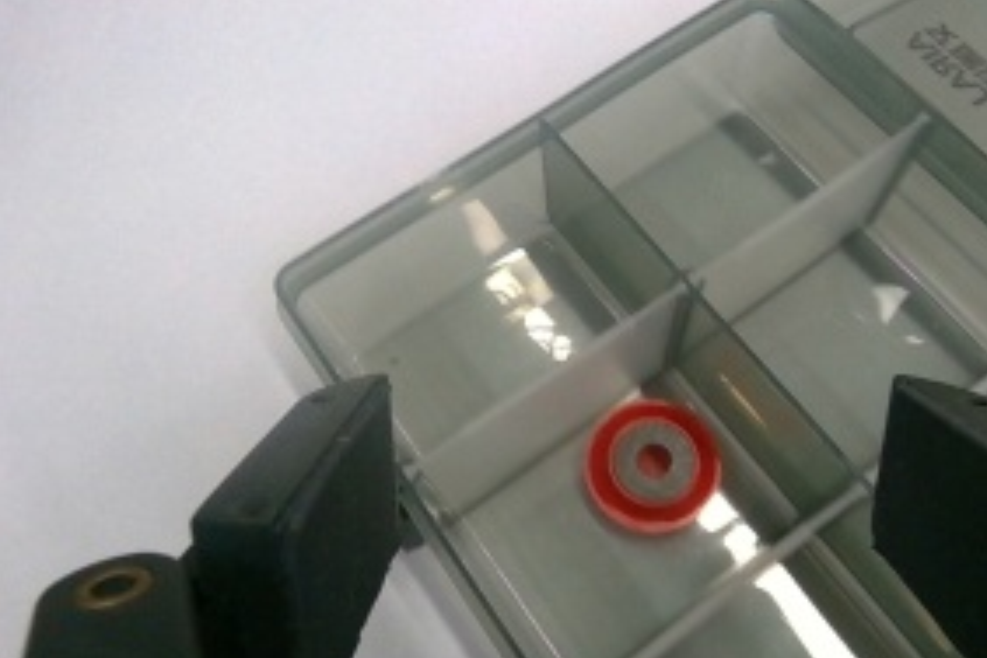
The true width of the small red wheel is 3 cm.
The small red wheel is at a depth of 17 cm.
